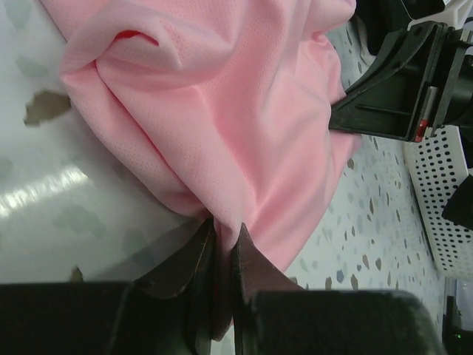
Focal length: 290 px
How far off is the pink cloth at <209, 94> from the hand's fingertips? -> approx. 6.6 cm
